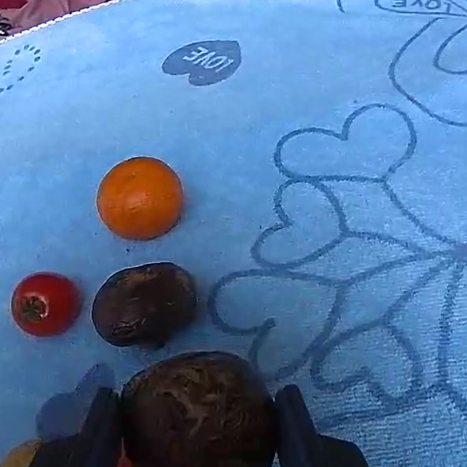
1. How far does the camera sit from the orange at x=138, y=196?
1: 21.5cm
2: 47.0cm
3: 102.7cm
4: 9.9cm
1
2. Give me the width of the orange at x=138, y=196, please.
1: 6.8cm
2: 4.0cm
2
3. Using depth, how far is the red fruit at x=45, y=300 from the dark brown fruit at x=200, y=433?
1: 10.7cm
2: 15.4cm
1
